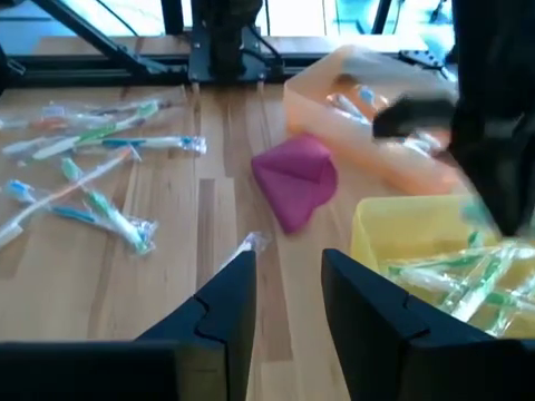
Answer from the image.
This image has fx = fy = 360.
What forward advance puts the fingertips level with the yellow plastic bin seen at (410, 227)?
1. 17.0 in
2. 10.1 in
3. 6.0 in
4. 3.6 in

2. 10.1 in

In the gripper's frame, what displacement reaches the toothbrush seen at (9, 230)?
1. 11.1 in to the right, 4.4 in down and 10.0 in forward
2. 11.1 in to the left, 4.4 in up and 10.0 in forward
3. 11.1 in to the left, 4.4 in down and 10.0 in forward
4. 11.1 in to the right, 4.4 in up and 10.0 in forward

3. 11.1 in to the left, 4.4 in down and 10.0 in forward

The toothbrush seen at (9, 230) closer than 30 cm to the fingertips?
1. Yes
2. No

2. No

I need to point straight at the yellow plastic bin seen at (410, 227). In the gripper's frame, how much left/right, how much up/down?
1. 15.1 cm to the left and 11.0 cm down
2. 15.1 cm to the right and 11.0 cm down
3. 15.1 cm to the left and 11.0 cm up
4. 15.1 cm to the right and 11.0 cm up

2. 15.1 cm to the right and 11.0 cm down

